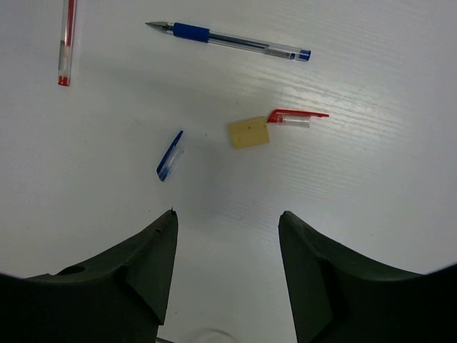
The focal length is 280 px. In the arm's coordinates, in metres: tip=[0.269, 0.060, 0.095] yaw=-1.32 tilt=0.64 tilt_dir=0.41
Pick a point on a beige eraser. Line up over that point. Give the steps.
Beige eraser: pixel (248, 133)
Spot straight below the gripper: (244, 170)
Error right in the picture ≈ 0.005 m
Error up in the picture ≈ 0.035 m
Picture right, in the arm's axes = (cos(yaw), sin(yaw)) = (cos(-1.32), sin(-1.32)) = (0.248, -0.969)
Picture up, in the arm's axes = (-sin(yaw), cos(yaw)) = (0.969, 0.248)
Move = error right * picture right + error up * picture up = 0.005 * (0.248, -0.969) + 0.035 * (0.969, 0.248) = (0.035, 0.004) m
New position = tip + move = (0.269, 0.060) + (0.035, 0.004) = (0.304, 0.064) m
Length of the move = sqrt(0.035^2 + 0.004^2) = 0.035 m
Lined up to begin with (within 0.02 m)? 0.035 >= 0.02, so no
